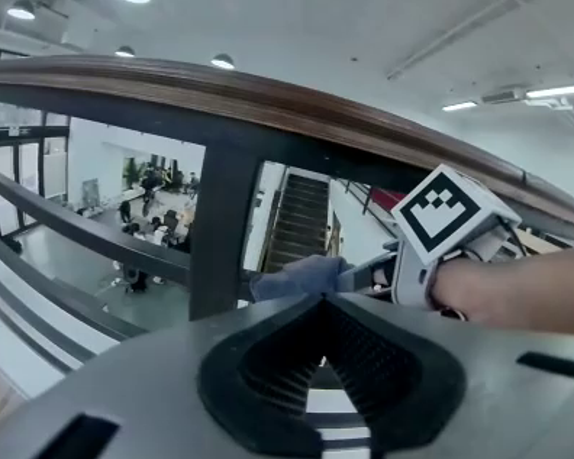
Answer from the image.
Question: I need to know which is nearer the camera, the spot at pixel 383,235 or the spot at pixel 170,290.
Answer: the spot at pixel 383,235

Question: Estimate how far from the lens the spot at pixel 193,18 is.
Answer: ~12.4 ft

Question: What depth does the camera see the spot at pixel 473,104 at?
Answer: ~10.9 ft

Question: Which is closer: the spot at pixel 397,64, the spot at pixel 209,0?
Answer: the spot at pixel 209,0

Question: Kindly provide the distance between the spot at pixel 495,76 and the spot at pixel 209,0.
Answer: ~20.9 ft

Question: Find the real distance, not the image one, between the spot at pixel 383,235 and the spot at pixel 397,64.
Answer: ~15.7 ft

